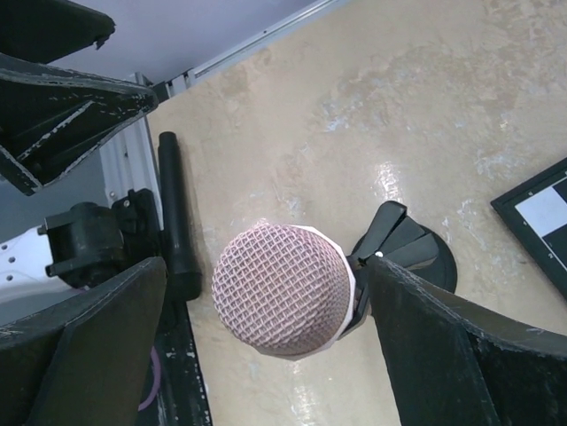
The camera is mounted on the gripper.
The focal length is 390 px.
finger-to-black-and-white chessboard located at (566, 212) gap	34.4cm
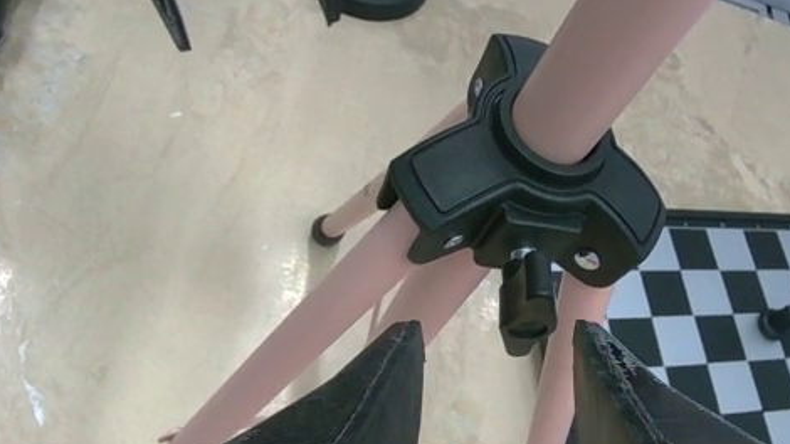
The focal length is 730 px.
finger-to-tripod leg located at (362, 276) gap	4.3cm
